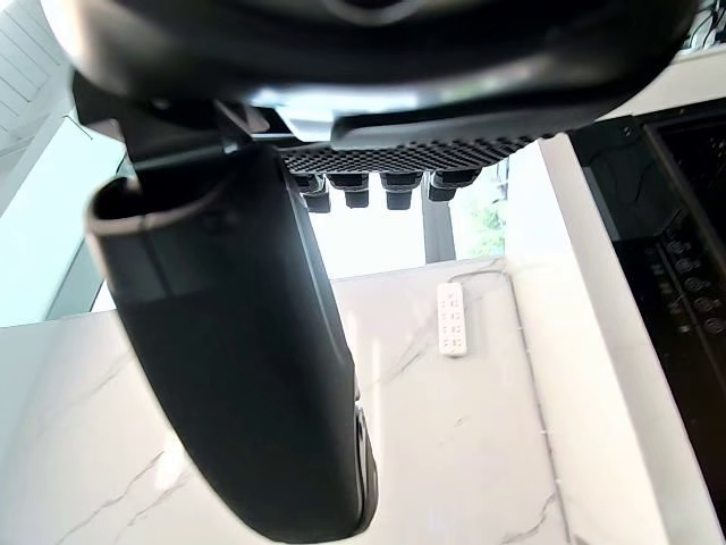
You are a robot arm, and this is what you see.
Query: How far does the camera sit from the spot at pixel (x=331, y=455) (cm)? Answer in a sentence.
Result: Relative to the camera, the spot at pixel (x=331, y=455) sits at a depth of 6.6 centimetres.
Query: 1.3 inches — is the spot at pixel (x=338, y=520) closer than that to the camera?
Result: No
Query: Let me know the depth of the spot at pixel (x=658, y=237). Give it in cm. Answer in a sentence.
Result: The spot at pixel (x=658, y=237) appears at a camera distance of 43.9 centimetres.
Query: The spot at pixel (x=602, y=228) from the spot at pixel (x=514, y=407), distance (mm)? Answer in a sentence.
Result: The Euclidean distance from the spot at pixel (x=602, y=228) to the spot at pixel (x=514, y=407) measures 553 millimetres.
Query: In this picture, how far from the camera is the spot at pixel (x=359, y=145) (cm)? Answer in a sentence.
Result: The camera is separated from the spot at pixel (x=359, y=145) by 6.7 centimetres.
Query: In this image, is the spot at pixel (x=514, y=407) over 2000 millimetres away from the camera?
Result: No
